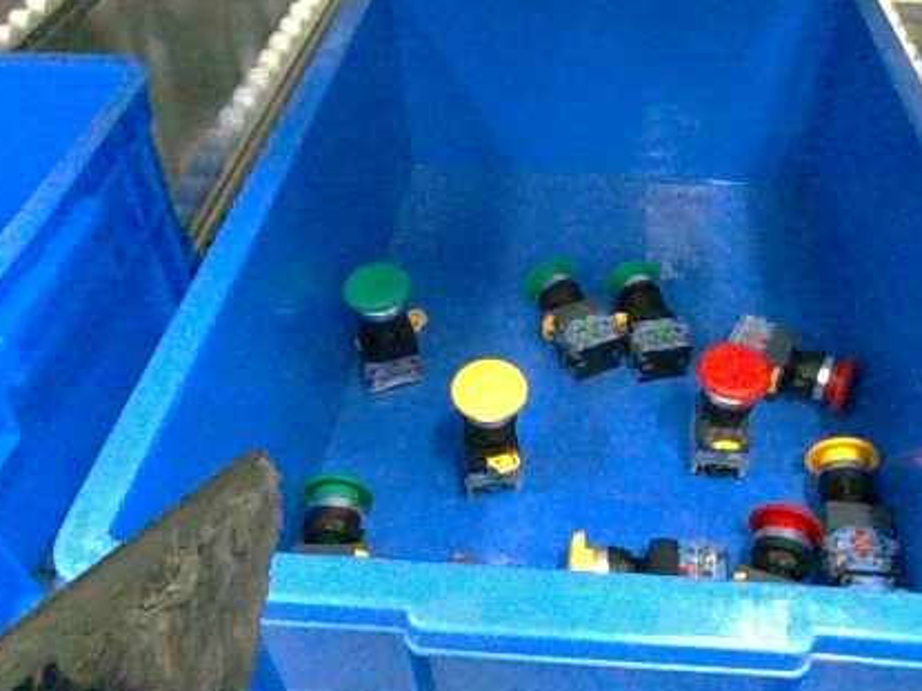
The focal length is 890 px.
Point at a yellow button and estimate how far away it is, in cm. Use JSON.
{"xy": [489, 392], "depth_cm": 46.9}
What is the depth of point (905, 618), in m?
0.273
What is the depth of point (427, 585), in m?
0.278
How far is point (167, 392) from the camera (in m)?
0.326
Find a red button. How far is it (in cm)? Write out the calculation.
Position in the image: (732, 376)
Endpoints: (698, 362), (770, 386)
Size in pixels = sqrt((770 - 698)**2 + (386 - 362)**2) = 76 px
Physical size ~ 4.0 cm
Distance from the camera = focal length * physical size / size in pixels = 890 * 4.0 / 76 = 46.8 cm
